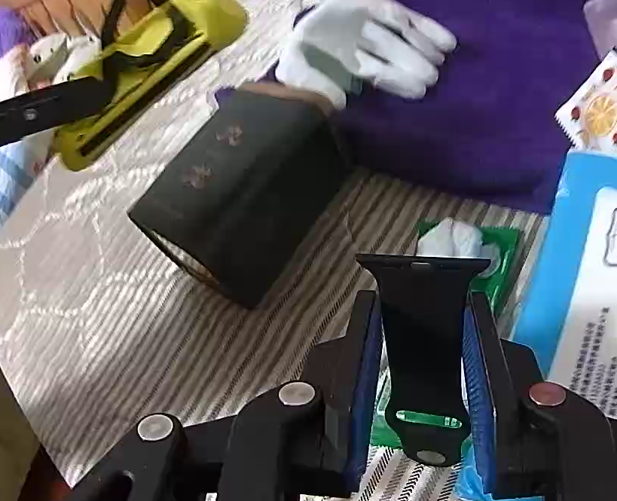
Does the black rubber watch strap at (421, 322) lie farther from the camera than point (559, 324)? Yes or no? no
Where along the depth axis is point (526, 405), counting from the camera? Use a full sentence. The distance from the camera to point (526, 405) is 7 centimeters.
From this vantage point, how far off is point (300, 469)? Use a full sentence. The distance from the camera to point (300, 469) is 7 centimeters.
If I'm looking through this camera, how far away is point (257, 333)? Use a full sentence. From the viewpoint of this photo, point (257, 333) is 26 centimeters away.
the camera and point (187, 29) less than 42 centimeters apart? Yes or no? yes
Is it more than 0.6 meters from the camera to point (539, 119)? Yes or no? no
